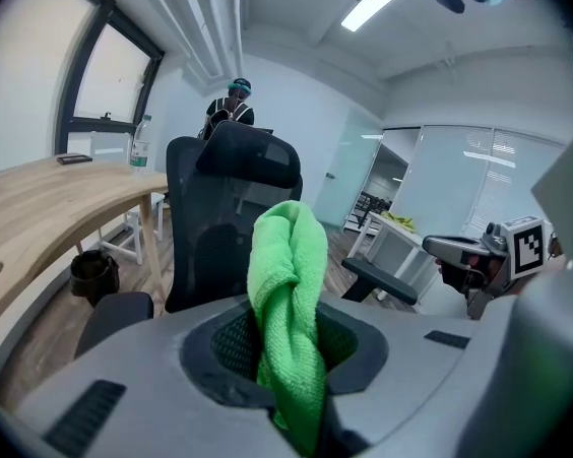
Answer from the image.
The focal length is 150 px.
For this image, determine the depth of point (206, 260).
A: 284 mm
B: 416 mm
B
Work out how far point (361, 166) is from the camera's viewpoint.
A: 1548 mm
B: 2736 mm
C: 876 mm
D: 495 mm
B
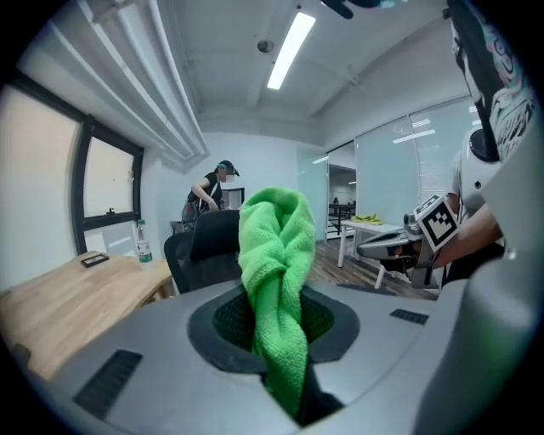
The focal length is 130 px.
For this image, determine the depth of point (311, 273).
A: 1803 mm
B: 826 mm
A
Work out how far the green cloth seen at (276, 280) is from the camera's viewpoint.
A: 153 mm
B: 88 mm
B
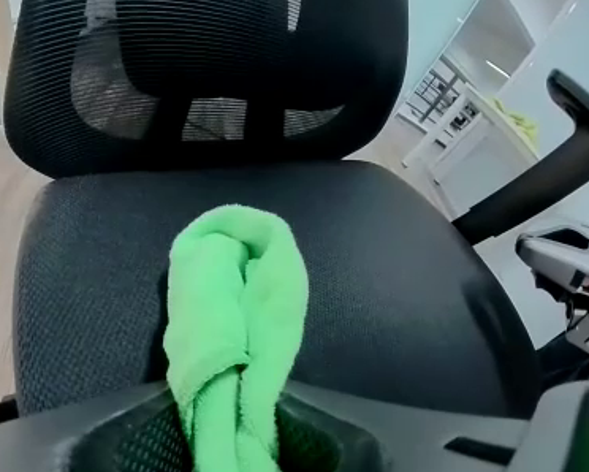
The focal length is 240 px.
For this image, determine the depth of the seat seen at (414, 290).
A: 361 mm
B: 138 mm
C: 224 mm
C
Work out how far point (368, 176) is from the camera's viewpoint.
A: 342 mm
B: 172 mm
A
